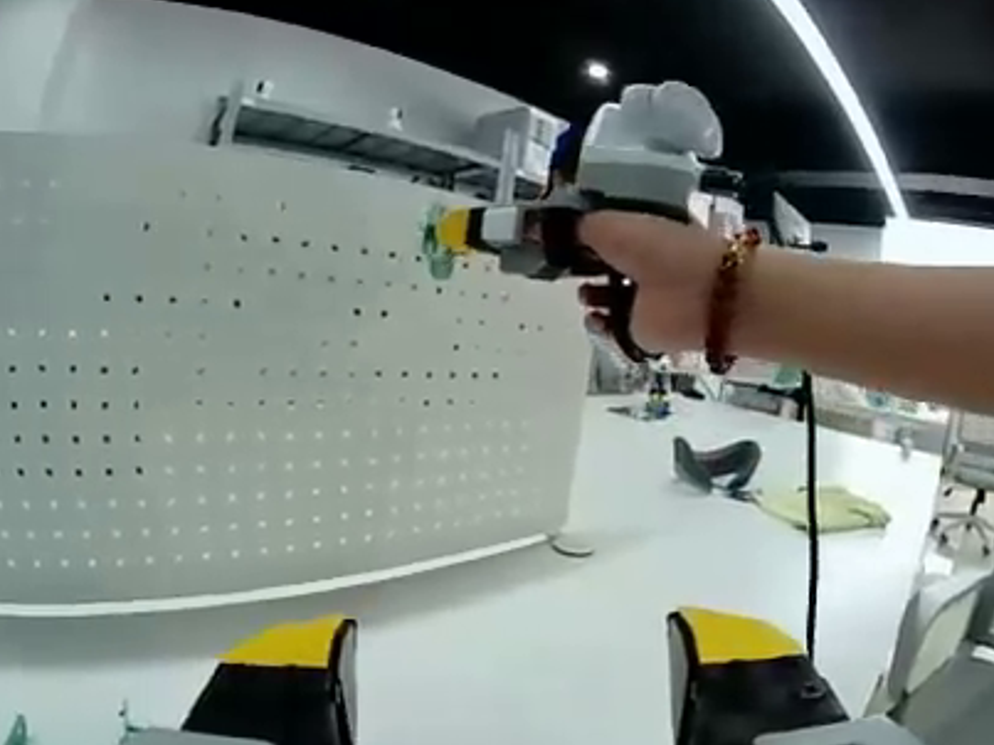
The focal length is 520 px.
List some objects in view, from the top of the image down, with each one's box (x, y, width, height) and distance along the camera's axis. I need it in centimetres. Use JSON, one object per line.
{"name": "metal shelf", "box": [232, 99, 269, 84], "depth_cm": 206.8}
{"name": "beaded bracelet", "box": [705, 229, 57, 146], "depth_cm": 21.4}
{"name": "yellow cloth", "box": [755, 486, 135, 47], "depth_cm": 74.4}

